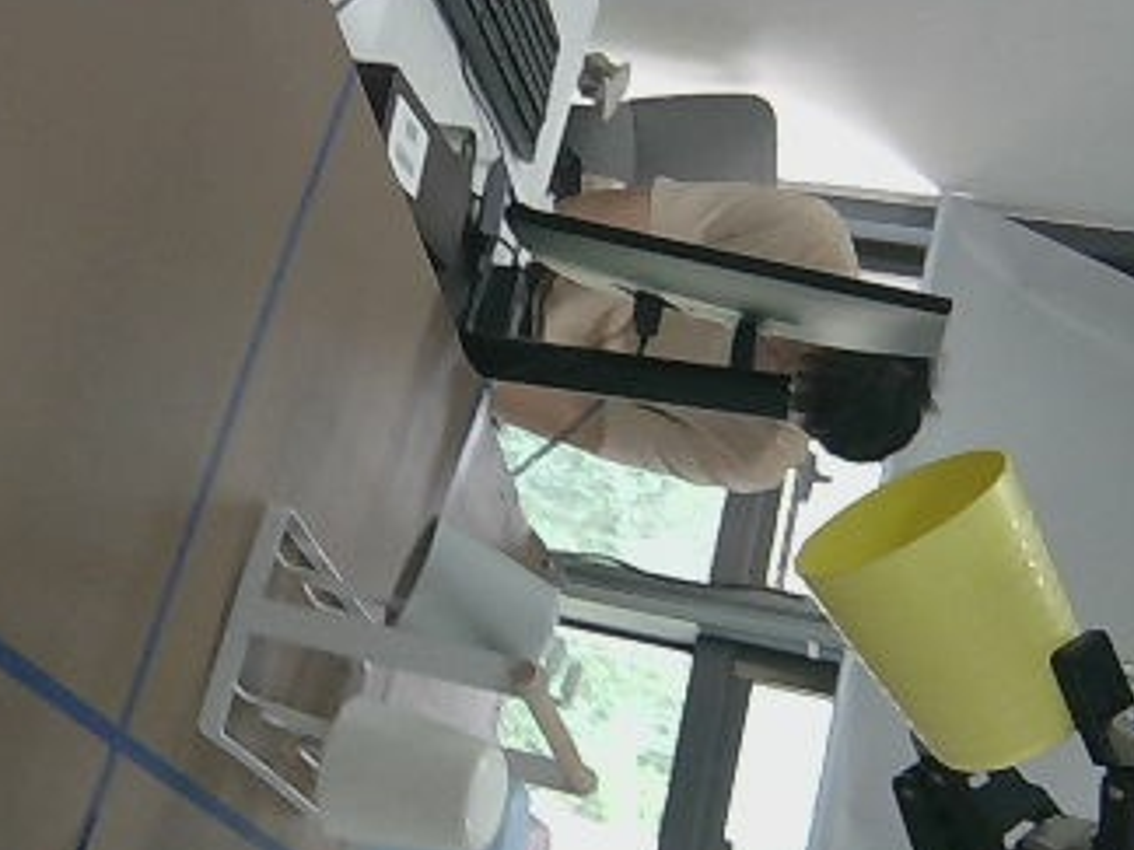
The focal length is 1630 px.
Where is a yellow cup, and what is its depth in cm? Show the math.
Position in the image: (939, 575)
Edges: (870, 663), (1054, 578)
Apparent size = √((1054 - 870)² + (663 - 578)²) = 203 px
Actual size ≈ 7.4 cm
Depth = focal length · actual size / apparent size = 1630 · 7.4 / 203 = 59.4 cm
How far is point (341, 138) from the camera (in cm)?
93.2
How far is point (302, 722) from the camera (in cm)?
94.7
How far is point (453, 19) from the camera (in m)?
1.384
